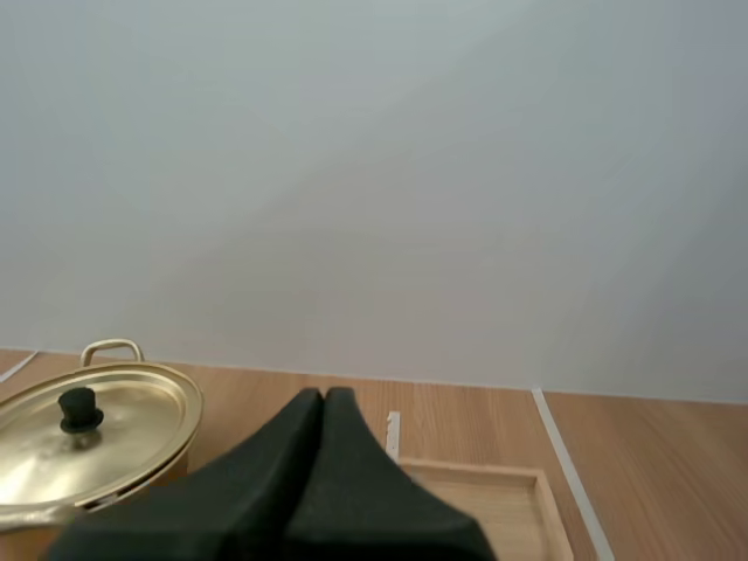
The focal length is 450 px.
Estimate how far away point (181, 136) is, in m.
0.443
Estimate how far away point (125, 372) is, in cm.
40.9
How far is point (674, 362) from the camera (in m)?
0.504
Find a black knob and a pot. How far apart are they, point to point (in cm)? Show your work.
Black knob: at (82, 414), depth ~ 32.9 cm
Pot: at (99, 433), depth ~ 33.2 cm
Gap across the image ~ 1.8 cm
Depth gap = 33.2 - 32.9 = 0.3 cm
Straight-line distance = sqrt(gap across the image**2 + depth gap**2) = sqrt(1.8**2 + 0.3**2) = 1.8 cm
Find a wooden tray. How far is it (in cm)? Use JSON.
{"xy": [510, 499], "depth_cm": 37.2}
